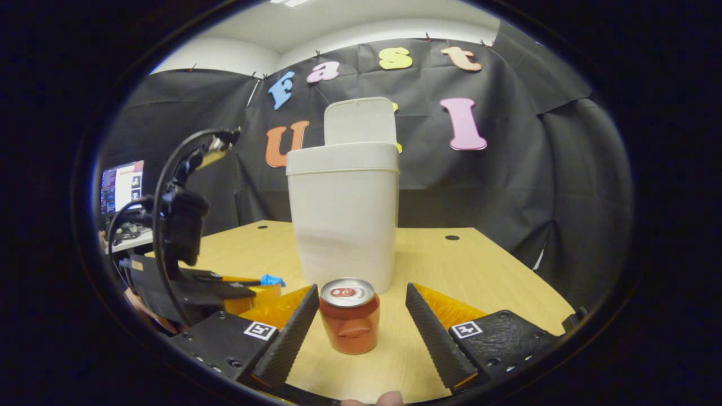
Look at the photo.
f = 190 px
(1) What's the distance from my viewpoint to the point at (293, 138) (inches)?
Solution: 34.8 in
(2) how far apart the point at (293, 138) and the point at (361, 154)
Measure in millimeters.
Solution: 822 mm
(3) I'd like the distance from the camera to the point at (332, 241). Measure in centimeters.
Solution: 29.7 cm
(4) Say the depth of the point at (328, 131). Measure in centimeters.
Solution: 43.3 cm
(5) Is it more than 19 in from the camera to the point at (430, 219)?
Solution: yes
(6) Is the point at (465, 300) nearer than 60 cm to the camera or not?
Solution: yes
